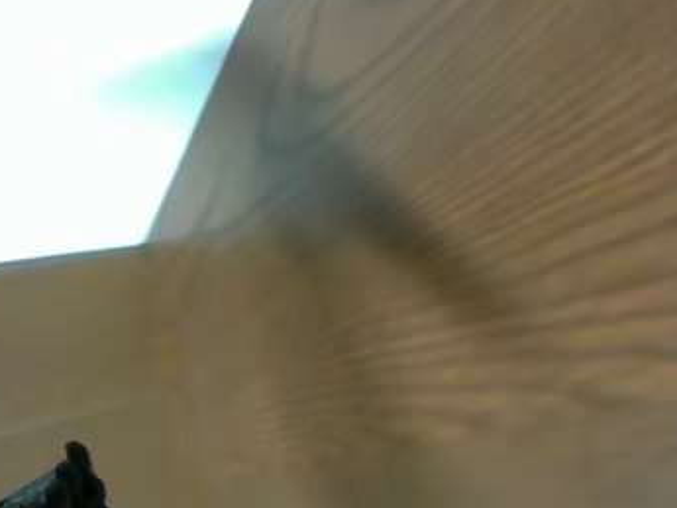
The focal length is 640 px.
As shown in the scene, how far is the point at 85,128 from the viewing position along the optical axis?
61.9 cm

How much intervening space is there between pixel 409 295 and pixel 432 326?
2.5cm

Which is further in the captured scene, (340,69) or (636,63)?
(340,69)

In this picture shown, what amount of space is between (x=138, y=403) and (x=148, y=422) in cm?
3.1

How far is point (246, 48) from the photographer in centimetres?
51.3

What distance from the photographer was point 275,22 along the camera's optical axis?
460 millimetres

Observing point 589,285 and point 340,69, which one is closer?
point 589,285

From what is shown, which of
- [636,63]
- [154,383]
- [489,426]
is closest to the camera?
[636,63]

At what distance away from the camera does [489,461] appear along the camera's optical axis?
31.7 centimetres

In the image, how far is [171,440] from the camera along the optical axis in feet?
3.036

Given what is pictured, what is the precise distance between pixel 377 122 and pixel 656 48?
0.592 ft

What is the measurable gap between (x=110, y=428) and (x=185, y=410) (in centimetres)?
10.5

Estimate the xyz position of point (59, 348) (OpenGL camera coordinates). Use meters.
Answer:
(-0.376, -0.129, -0.909)

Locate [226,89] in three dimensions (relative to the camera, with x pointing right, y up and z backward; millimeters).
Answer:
(-95, 143, -568)

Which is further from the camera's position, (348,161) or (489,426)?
(348,161)

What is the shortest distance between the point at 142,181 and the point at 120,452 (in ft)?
1.267

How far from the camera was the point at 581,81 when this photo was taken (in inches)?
9.16

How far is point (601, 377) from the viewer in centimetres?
24.5

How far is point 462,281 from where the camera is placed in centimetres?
31.6

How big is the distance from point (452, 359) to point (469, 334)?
0.075ft

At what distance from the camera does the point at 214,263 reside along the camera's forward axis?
67.5cm

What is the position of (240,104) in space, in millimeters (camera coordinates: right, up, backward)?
(-79, 124, -541)

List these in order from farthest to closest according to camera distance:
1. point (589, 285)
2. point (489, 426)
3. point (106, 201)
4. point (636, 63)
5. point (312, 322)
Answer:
point (106, 201) → point (312, 322) → point (489, 426) → point (589, 285) → point (636, 63)
